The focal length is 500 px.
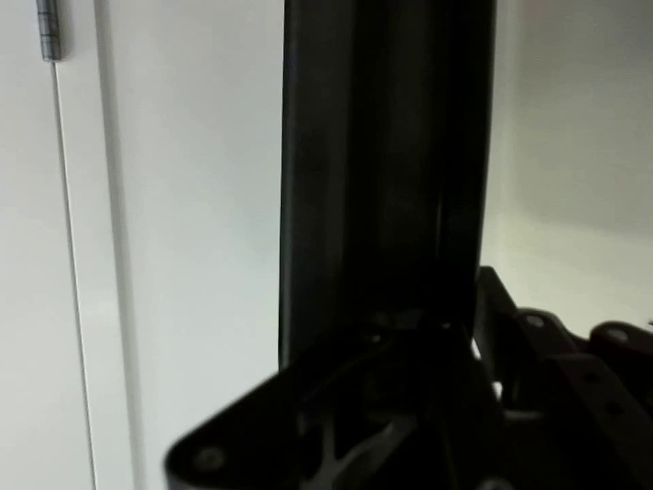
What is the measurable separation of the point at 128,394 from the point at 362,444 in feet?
2.01

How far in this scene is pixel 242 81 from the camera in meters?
0.61

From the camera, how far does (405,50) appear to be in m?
0.15

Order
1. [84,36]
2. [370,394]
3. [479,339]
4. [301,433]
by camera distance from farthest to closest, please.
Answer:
[84,36], [479,339], [370,394], [301,433]

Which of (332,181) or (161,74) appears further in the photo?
(161,74)

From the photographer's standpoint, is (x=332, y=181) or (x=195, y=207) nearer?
(x=332, y=181)

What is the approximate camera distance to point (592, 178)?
0.50 m

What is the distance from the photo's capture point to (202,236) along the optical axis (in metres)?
0.63

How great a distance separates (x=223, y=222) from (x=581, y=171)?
0.42 metres

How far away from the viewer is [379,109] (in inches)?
5.92

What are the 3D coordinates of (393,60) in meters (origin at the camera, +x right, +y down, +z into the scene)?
(0.020, -0.056, 0.149)

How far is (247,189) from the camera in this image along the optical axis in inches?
24.80

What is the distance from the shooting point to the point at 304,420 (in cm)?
9.5

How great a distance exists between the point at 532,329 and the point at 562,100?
493 millimetres

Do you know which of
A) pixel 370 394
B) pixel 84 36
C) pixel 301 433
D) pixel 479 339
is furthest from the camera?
pixel 84 36

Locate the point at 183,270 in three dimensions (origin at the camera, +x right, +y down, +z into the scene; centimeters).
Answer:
(-17.6, 3.2, 63.8)

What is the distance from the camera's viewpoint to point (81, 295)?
0.63 meters

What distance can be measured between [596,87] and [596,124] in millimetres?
37

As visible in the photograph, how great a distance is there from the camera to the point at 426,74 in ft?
0.49

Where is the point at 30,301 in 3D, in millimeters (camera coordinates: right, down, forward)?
(-346, 66, 620)

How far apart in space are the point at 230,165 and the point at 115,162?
0.428 feet

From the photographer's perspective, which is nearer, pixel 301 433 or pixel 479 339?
pixel 301 433

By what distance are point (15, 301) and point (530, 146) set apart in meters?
0.64
